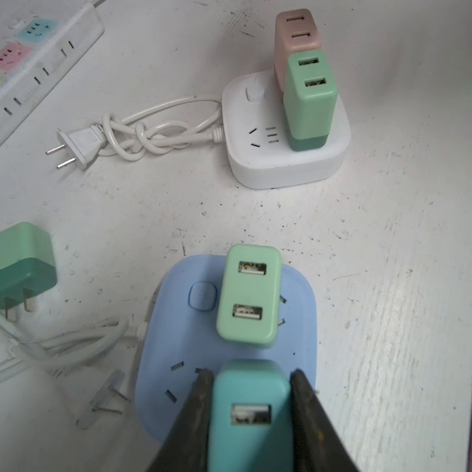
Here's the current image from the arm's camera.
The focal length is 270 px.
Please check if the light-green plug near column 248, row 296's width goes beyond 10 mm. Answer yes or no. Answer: yes
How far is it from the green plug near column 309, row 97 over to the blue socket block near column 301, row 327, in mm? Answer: ~127 mm
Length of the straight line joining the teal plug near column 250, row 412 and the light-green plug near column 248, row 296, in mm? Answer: ~42 mm
